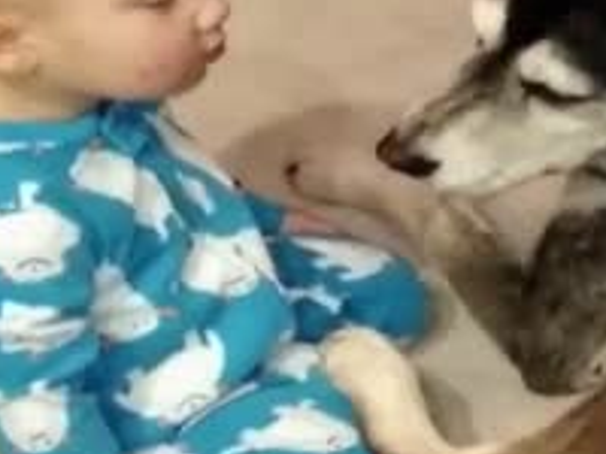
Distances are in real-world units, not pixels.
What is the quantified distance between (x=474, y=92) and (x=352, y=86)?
0.34ft

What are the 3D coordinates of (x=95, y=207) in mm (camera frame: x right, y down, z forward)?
(-102, -10, 1089)

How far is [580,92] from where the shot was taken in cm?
113

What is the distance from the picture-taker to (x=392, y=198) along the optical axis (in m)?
1.20

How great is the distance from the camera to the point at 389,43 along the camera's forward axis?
4.09 ft

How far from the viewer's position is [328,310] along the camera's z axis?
1.17 m

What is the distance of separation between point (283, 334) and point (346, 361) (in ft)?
0.12

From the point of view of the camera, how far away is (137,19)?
1.10m

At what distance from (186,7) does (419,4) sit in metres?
0.19

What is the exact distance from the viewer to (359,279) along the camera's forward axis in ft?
3.85

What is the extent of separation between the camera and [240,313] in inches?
44.7

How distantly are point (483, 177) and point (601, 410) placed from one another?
0.14 meters

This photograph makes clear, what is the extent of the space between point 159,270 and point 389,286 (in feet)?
0.43

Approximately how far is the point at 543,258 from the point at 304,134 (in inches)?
6.1

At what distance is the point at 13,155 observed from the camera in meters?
1.08

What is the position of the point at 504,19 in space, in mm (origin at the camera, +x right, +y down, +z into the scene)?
(106, -109, 1167)

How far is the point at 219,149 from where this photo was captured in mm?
1227

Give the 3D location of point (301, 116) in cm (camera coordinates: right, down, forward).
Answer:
(0, -6, 124)
